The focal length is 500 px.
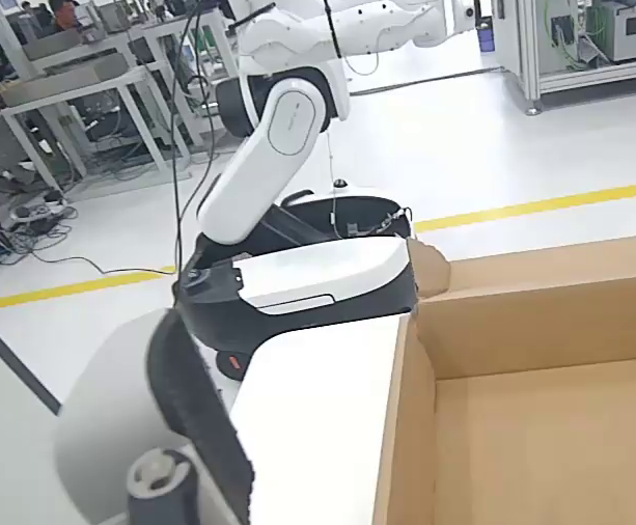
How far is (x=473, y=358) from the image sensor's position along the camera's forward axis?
356mm

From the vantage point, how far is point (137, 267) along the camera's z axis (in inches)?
99.81

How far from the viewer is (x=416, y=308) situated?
0.362m

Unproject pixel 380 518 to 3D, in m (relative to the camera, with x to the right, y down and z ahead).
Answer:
(0.026, 0.117, 0.214)

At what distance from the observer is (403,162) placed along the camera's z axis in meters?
2.691

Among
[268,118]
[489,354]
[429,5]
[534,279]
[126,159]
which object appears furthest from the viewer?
[126,159]

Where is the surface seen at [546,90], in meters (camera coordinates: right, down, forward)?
(1.282, -0.997, 2.756)

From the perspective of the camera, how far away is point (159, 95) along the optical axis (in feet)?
11.983

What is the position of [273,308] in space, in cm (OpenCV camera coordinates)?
(-11.4, 12.1, 134.9)

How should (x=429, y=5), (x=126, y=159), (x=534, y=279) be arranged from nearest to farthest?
(x=534, y=279)
(x=429, y=5)
(x=126, y=159)

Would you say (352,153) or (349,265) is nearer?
(349,265)

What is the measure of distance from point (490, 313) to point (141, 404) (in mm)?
292

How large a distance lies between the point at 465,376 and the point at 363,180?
233.0 centimetres

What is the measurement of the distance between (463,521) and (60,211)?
3.673 m

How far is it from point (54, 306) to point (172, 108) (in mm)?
1753

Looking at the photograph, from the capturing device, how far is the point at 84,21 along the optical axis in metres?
3.923

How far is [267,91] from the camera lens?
4.267 feet

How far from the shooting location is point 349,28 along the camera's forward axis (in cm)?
103.5

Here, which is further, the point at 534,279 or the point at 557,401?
the point at 534,279

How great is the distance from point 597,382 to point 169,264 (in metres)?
2.303

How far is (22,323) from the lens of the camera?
7.939ft

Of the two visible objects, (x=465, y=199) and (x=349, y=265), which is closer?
(x=349, y=265)

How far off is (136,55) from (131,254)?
1.704 m
